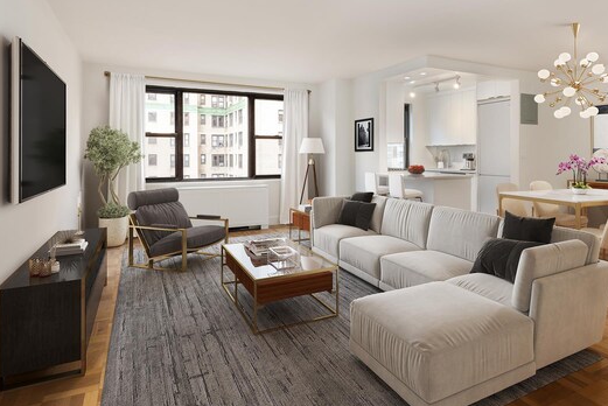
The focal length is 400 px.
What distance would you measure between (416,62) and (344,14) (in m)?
2.05

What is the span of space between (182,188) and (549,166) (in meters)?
6.05

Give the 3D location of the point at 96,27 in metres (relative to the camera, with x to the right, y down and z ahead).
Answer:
(-2.20, -1.88, 4.40)

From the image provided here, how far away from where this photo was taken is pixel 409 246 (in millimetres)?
3726

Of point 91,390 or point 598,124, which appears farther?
point 598,124

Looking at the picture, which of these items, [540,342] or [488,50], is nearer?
[540,342]

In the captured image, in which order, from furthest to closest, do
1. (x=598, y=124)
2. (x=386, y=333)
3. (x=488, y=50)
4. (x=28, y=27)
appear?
1. (x=598, y=124)
2. (x=488, y=50)
3. (x=28, y=27)
4. (x=386, y=333)

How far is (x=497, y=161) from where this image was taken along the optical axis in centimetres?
672

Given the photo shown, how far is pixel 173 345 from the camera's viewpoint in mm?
2788

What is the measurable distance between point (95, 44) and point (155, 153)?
200cm

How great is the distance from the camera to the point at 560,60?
389 centimetres

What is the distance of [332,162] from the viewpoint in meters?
7.17

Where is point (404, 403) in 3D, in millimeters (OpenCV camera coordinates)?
(511, 1011, 2037)

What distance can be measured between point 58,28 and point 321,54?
2.96 metres

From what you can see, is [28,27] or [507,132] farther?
[507,132]

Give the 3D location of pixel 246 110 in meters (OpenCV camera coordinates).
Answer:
(-1.00, -1.65, 7.18)

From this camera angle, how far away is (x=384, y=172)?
6.57 m

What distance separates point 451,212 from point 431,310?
1.58 metres

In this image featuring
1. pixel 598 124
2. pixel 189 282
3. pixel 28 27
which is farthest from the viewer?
pixel 598 124

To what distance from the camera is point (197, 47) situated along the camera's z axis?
5.09 metres

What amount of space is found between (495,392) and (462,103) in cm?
664

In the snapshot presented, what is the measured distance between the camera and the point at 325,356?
2.56 meters

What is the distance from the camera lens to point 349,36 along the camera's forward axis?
4565 mm
